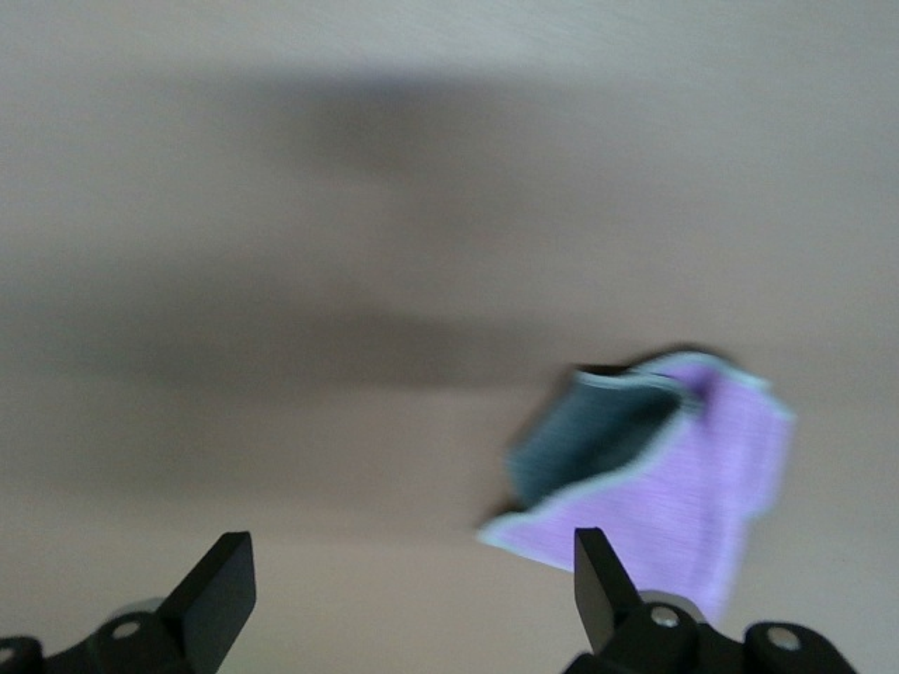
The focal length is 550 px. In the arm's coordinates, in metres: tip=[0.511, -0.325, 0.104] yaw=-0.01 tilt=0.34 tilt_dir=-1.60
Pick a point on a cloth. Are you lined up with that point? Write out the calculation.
Cloth: at (660, 471)
Spot straight below the gripper: (429, 359)
Gap right in the image ≈ 0.103 m
Gap up in the image ≈ -0.033 m
Image right, in the arm's axes = (cos(yaw), sin(yaw)) = (cos(-0.01), sin(-0.01)) = (1.000, -0.010)
Image up, in the arm's axes = (-sin(yaw), cos(yaw)) = (0.010, 1.000)
Move = gap right * image right + gap up * image up = 0.103 * (1.000, -0.010) + (-0.033) * (0.010, 1.000) = (0.103, -0.034) m
New position = tip + move = (0.511, -0.325) + (0.103, -0.034) = (0.614, -0.359) m
Distance to move = sqrt(0.103^2 + (-0.034)^2) = 0.108 m
Lined up (within 0.02 m)? 0.108 >= 0.02, so no
